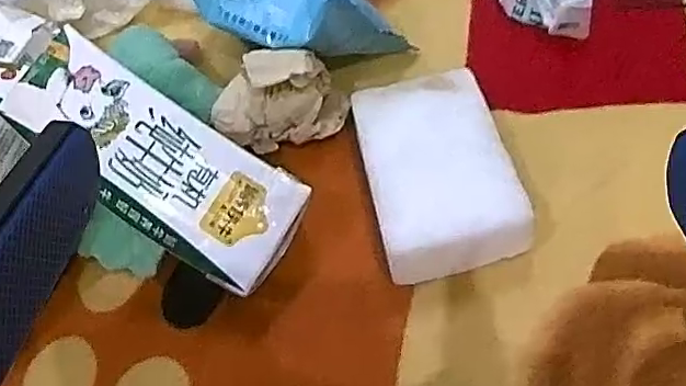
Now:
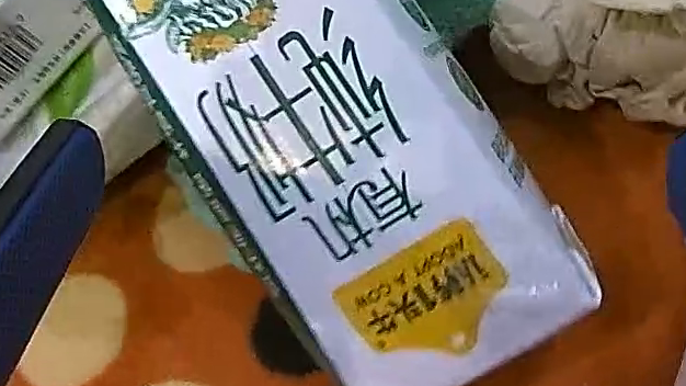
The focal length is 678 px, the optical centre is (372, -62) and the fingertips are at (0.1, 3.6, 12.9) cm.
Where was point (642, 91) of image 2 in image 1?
[298, 126]
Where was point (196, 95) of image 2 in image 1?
[107, 162]
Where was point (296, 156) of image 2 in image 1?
[159, 171]
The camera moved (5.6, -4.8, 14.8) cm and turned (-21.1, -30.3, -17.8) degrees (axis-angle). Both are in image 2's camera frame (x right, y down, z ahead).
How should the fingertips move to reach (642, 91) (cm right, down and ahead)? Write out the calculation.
Match in image 1: (298, 126)
Lens distortion: significant, but it mostly cancels in the depth
Without the rotation = (298, 126) rotated by (21.1, 30.3, 17.8) degrees = (651, -100)
Shift in y = -100 - 91 = -191 px
Pixels from centre = -100 - (-62) = -38 px
Depth = (focal length · move down - pixels from centre · move ahead) / shift = (678 · (-4.8) - (-38) · 14.8) / (-191) = (-3254.4 - (-562.4)) / (-191) = -2692 / (-191) = 14.1 cm
Right of the camera ≈ 6.1 cm
Down from the camera ≈ 3.4 cm
Offset = (right, down, depth) - fingertips = (6.1, 3.4, 14.1) - (0.1, 3.6, 12.9) = (6.0, -0.2, 1.2) cm
Would the fingertips close on that exact spot? no
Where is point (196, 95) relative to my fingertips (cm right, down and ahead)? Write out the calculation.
Match in image 1: (107, 162)
Lens distortion: too large to triangulate
Estimated depth ≈ 10.9 cm
Right of the camera = (x - centre x) · depth / focal length = (196 - 372) · 10.9 / 678 = -2.8 cm
Down from the camera = (y - centre y) · depth / focal length = (95 - (-62)) · 10.9 / 678 = 2.5 cm
Offset = (right, down, depth) - fingertips = (-2.8, 2.5, 10.9) - (0.1, 3.6, 12.9) = (-2.9, -1.1, -2.0) cm
Would the fingertips close on that exact spot? maybe
